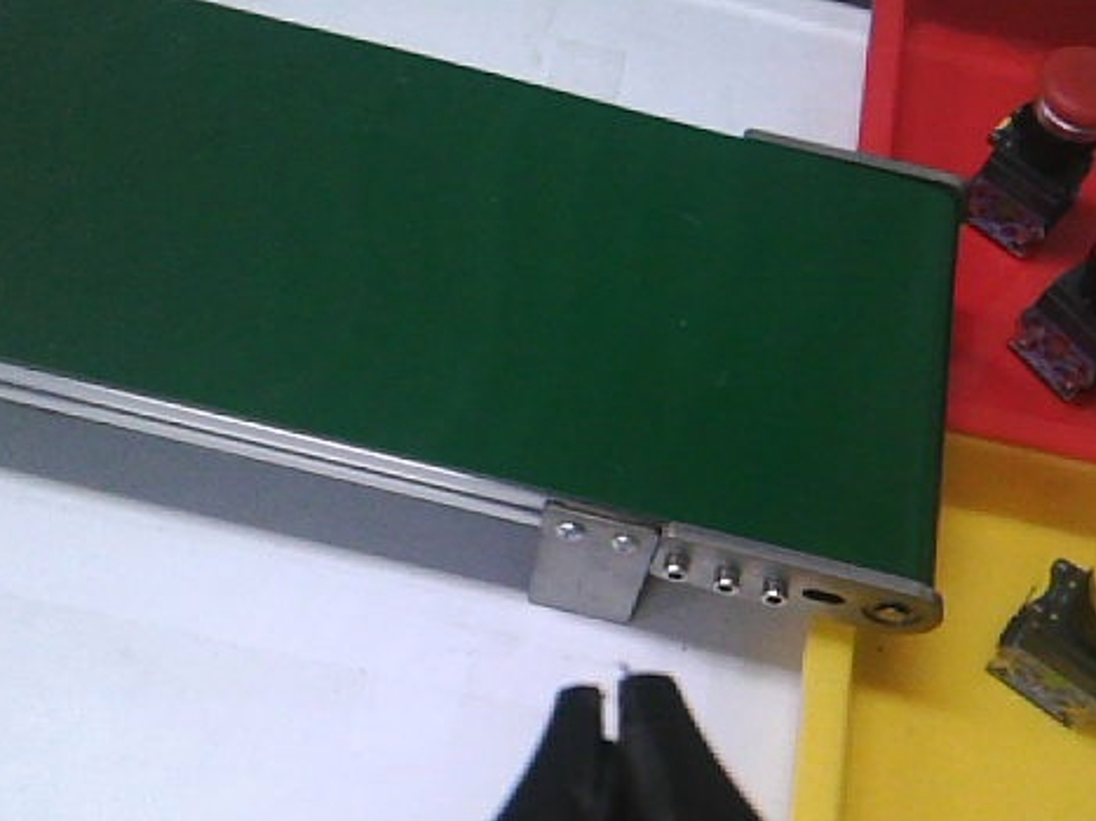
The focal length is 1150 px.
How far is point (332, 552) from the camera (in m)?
0.38
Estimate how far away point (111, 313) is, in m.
0.33
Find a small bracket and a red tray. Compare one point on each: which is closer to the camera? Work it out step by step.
Small bracket: pixel (594, 554), depth ≈ 33.5 cm
Red tray: pixel (970, 15), depth ≈ 52.5 cm
Compare the depths: 33.5 < 52.5
Answer: small bracket
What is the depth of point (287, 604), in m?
0.37
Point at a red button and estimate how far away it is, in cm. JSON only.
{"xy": [1090, 85], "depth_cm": 41.4}
